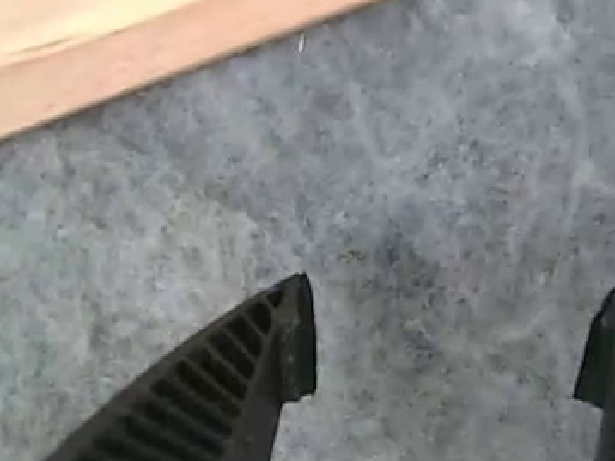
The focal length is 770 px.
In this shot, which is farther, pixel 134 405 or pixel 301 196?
pixel 301 196

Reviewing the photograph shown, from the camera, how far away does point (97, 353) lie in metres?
0.15

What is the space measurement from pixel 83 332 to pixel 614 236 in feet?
0.35

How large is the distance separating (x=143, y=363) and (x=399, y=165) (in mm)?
61

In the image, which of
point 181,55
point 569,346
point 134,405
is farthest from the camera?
point 569,346

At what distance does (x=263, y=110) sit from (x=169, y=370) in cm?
5.7

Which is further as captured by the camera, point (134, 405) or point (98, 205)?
point (98, 205)

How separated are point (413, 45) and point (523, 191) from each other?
0.04 meters

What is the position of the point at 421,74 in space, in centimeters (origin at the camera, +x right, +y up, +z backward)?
(2.2, 3.0, -14.5)

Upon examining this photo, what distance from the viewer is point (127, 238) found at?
147 millimetres

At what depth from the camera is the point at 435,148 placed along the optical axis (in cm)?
14.8

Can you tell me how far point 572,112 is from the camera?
14.8cm

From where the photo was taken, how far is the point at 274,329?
0.12 meters

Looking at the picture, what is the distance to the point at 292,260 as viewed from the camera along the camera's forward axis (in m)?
0.15

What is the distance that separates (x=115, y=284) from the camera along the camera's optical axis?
0.488 ft

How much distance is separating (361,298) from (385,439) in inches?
1.18

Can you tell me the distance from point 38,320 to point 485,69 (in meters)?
0.10

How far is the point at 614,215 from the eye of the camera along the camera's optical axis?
0.503 ft

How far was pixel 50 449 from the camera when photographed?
0.15 m

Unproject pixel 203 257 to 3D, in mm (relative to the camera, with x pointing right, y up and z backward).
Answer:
(-19, -5, -149)

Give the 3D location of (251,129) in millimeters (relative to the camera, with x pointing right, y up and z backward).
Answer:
(-10, 19, -145)

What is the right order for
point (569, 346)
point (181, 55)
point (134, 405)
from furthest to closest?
point (569, 346)
point (181, 55)
point (134, 405)
